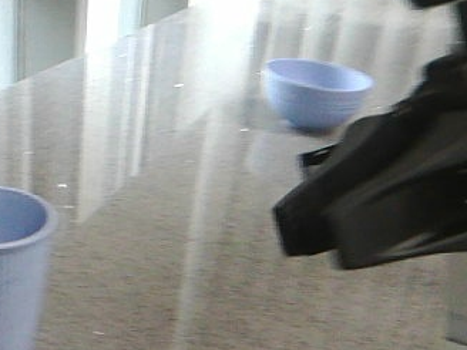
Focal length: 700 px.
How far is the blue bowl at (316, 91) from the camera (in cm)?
94.5
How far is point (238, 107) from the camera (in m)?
1.065
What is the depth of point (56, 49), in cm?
183.3
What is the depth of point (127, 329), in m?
0.535
